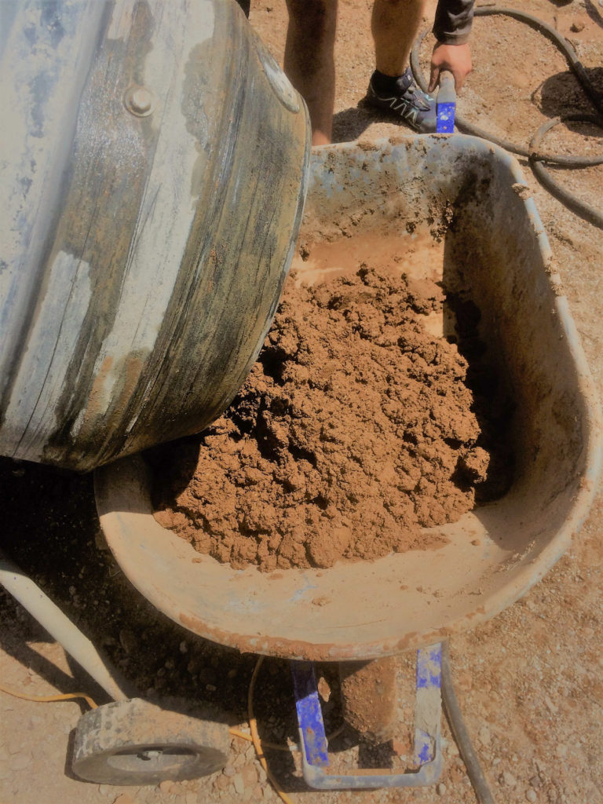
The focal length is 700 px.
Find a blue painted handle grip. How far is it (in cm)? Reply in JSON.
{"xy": [445, 104], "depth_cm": 124.4}
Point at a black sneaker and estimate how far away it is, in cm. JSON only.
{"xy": [406, 103], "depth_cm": 195.2}
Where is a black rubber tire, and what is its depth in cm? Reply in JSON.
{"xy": [147, 744], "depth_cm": 101.4}
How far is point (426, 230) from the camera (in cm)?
127.4
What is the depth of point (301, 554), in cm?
98.3
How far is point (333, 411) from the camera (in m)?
1.055
